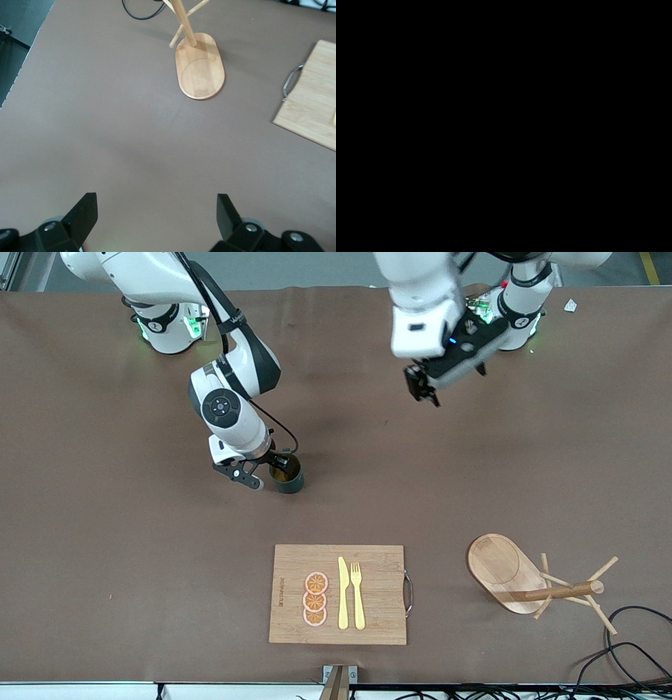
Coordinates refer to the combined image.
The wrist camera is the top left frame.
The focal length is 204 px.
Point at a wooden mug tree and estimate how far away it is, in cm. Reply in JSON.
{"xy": [199, 68], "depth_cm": 61.1}
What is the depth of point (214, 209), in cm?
54.5
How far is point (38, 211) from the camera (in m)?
0.739
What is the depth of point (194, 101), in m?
0.610
